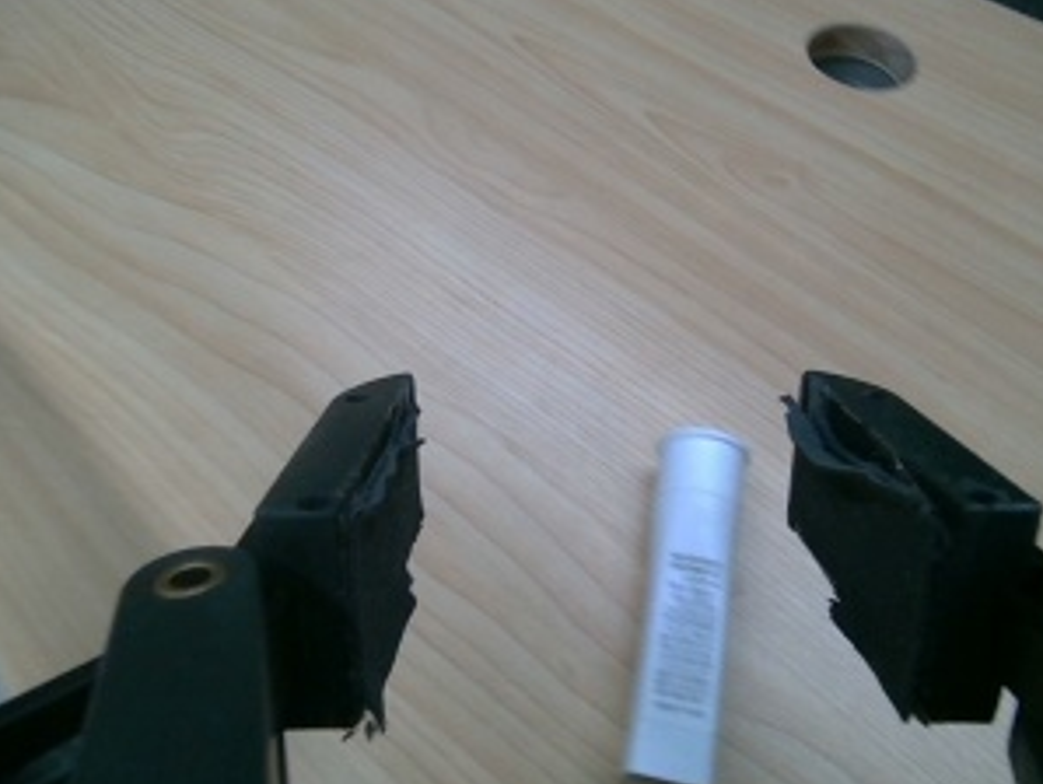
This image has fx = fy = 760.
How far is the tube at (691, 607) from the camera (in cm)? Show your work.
Real size ≈ 2.0 cm
Opposite edges: (650, 603), (729, 612)
Size in the image = √((729 - 650)² + (612 - 603)²) = 80 px
Distance from the camera = focal length × real size / size in the image = 760 × 2.0 / 80 = 19.0 cm
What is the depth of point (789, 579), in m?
0.216
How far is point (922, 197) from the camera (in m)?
0.299
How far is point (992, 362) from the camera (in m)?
0.258
